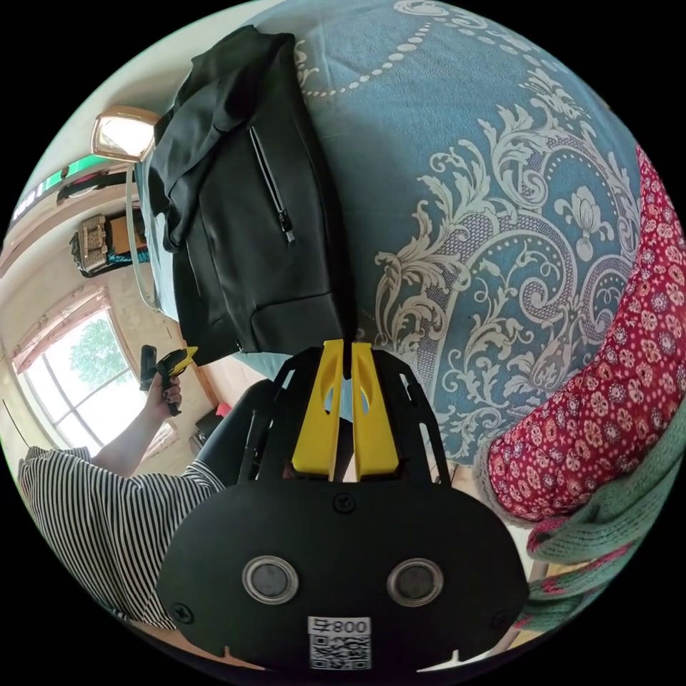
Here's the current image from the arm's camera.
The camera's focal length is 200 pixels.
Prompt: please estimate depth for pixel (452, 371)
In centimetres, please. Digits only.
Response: 18.0

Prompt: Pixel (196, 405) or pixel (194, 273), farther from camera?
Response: pixel (196, 405)

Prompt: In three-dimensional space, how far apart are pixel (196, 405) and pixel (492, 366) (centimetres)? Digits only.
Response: 450.0

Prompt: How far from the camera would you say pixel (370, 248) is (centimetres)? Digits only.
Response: 17.1

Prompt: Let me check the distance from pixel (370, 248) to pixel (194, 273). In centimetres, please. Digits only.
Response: 43.5

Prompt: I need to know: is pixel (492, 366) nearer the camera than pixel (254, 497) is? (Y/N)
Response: N.

